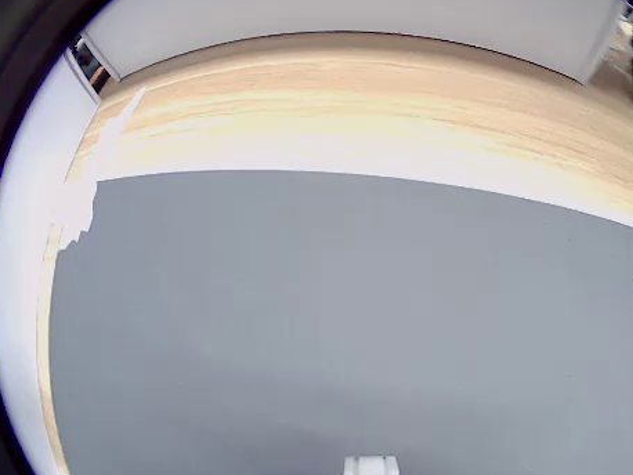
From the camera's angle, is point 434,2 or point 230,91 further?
point 230,91

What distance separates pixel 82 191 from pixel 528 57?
28.7 centimetres

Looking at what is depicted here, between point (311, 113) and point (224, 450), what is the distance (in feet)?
0.499

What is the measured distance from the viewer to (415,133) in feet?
0.521

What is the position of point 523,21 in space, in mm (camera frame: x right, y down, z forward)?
(95, -118, 130)

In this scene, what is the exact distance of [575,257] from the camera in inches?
5.08

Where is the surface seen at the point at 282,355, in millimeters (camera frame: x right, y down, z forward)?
(-13, 43, 140)

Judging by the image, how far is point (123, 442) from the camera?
141 mm

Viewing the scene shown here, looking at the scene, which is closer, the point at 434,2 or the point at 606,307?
the point at 606,307

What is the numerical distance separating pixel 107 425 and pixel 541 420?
0.209m

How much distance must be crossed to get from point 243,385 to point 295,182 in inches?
3.30

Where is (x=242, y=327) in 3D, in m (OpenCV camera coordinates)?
(-0.029, 0.034, 0.146)

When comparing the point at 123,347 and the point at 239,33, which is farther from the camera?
the point at 239,33

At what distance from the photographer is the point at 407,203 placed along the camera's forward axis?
0.149 m

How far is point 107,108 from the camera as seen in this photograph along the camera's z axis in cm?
22.4

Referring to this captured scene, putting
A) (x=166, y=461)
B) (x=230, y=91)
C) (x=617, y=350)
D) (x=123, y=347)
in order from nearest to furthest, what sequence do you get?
(x=617, y=350) → (x=166, y=461) → (x=123, y=347) → (x=230, y=91)

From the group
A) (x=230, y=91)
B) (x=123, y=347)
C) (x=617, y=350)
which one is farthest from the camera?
(x=230, y=91)

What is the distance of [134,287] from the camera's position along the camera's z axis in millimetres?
162

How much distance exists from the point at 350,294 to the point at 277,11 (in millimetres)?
162

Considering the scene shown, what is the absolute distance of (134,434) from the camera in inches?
5.55

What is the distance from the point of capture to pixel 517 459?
0.110 metres

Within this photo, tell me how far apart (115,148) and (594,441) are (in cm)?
30.6

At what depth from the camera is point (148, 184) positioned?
180 mm
